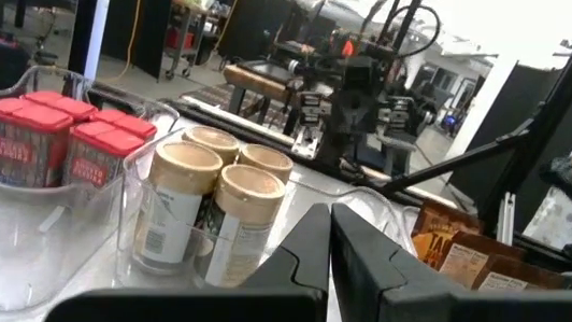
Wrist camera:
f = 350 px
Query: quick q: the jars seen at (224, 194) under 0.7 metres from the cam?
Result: Yes.
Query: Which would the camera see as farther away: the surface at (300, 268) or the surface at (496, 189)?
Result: The surface at (496, 189).
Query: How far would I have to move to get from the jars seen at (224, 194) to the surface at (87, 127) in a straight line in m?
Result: 0.177 metres.
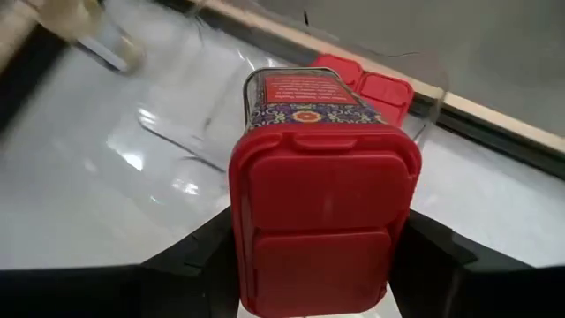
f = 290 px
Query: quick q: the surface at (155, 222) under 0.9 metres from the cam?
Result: Yes.
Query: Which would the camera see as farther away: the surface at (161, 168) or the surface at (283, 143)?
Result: The surface at (161, 168).
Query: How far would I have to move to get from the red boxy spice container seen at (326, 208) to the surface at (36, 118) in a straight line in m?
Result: 0.555 metres.
